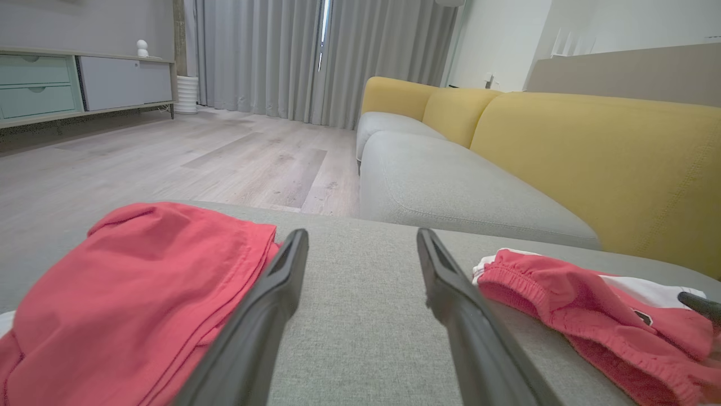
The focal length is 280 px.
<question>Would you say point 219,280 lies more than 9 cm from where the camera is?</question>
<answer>yes</answer>
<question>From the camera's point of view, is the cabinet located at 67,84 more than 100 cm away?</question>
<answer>yes</answer>
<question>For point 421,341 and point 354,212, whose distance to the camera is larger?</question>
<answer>point 354,212</answer>
